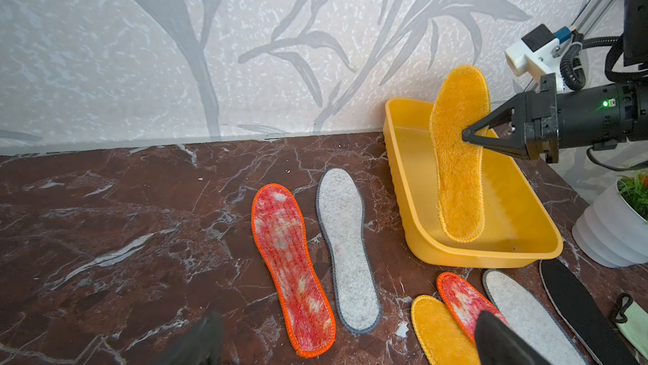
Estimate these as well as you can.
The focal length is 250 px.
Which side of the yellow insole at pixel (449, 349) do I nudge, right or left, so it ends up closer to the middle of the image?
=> Right.
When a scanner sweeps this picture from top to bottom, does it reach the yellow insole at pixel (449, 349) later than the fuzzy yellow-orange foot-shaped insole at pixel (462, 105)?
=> Yes.
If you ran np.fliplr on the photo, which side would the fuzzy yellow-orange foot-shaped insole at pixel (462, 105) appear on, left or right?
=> Left.
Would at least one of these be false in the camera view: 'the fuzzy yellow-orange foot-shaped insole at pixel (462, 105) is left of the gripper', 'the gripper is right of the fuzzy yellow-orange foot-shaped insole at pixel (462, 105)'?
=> Yes.
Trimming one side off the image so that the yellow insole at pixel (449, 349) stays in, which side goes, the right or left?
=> Left.
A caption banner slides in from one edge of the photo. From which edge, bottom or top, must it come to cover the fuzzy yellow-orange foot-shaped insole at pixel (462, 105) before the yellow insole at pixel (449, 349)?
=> Top.
